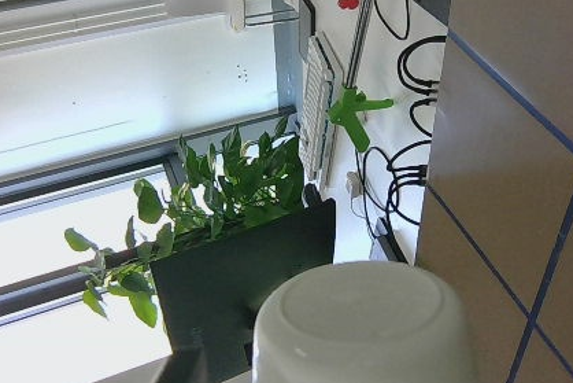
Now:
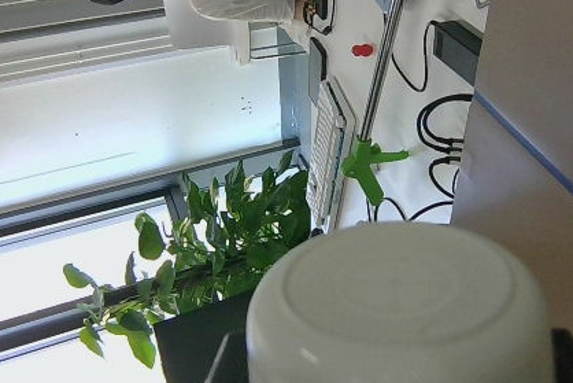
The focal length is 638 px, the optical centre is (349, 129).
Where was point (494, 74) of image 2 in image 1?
[465, 13]
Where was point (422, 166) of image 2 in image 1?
[405, 111]
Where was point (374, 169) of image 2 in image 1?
[362, 119]
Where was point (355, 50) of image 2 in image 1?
[341, 3]
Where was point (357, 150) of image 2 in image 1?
[343, 97]
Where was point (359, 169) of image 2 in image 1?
[347, 118]
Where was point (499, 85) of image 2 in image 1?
[471, 22]
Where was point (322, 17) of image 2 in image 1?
out of view
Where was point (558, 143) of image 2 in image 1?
[523, 72]
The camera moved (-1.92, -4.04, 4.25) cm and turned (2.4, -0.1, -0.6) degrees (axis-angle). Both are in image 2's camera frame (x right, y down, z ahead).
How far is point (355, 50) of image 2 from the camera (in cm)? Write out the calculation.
In image 1: (341, 3)
Lens distortion: small
Corrected for the turn = (341, 3) rotated by (-2.4, 0.1, 0.6) degrees = (343, 30)
Parallax in y = 30 - 50 = -20 px
Pixels from centre = 30 - 129 = -99 px
Depth = (focal length * move down - pixels from centre * move ahead) / parallax = (638 * (-4.04) - (-99) * 4.25) / (-20) = (-2577.52 - (-420.75)) / (-20) = -2156.77 / (-20) = 107.8 cm
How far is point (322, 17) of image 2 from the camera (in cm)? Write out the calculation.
In image 1: out of view, so can't triangulate
Estimated depth ≈ 126.7 cm
